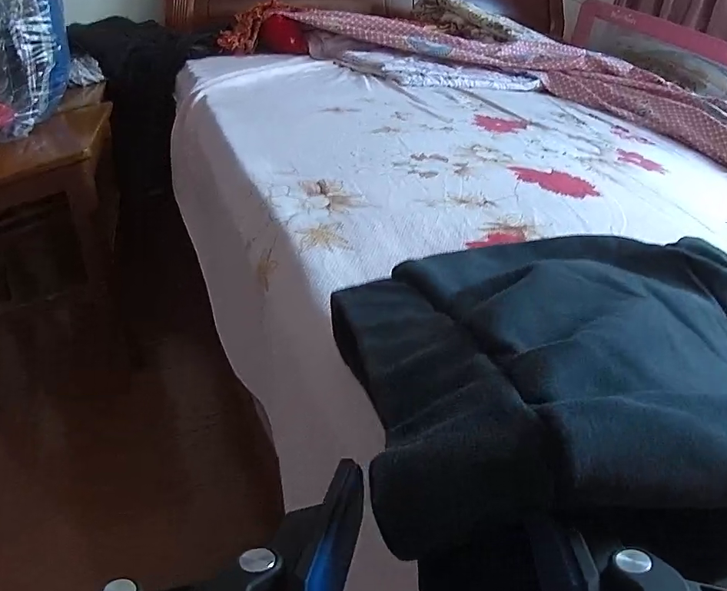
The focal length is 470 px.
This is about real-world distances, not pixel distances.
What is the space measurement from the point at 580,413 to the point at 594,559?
0.033 m

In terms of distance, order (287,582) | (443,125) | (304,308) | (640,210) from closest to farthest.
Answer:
(287,582), (304,308), (640,210), (443,125)

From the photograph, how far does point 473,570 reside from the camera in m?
0.094

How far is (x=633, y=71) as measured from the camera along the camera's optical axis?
1.030 meters

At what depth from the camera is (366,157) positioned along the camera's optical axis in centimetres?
46.9

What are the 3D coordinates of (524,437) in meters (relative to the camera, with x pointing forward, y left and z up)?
(0.092, -0.033, -0.029)

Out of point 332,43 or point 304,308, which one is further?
point 332,43

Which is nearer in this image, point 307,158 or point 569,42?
point 307,158

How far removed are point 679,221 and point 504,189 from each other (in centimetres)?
22.3

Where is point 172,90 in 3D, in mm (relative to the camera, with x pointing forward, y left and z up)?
(1066, 498, 530)

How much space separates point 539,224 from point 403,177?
5.17 inches

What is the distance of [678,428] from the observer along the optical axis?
0.294ft

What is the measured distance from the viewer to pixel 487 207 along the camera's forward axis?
391mm

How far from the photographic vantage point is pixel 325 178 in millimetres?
412

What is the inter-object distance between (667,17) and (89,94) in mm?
2544

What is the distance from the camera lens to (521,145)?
57.7 centimetres

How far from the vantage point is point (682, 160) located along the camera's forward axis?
2.454 ft

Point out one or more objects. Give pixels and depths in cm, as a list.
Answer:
- bed [360, 165]: 44.7 cm
